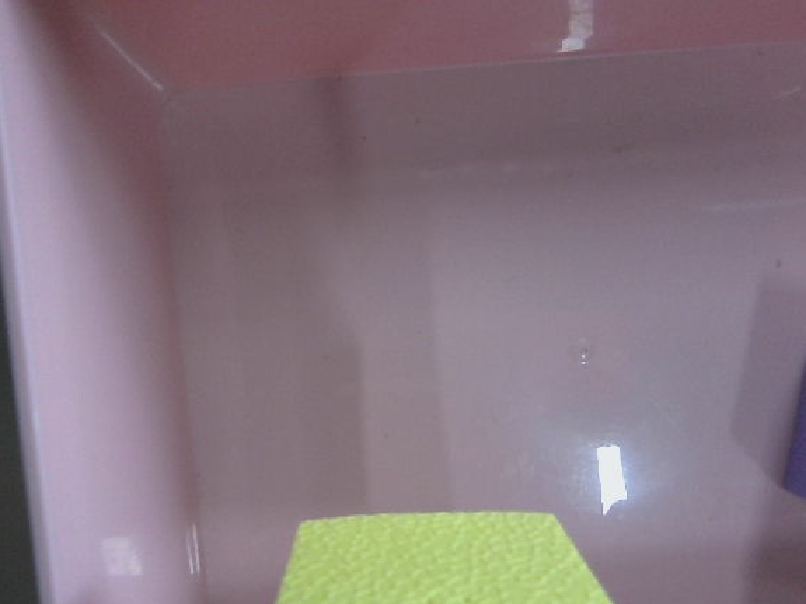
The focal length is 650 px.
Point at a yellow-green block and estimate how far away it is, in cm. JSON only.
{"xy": [482, 592], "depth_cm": 10.3}
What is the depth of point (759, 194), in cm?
25.4
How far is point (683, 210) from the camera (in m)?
0.253
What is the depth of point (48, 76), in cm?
16.0
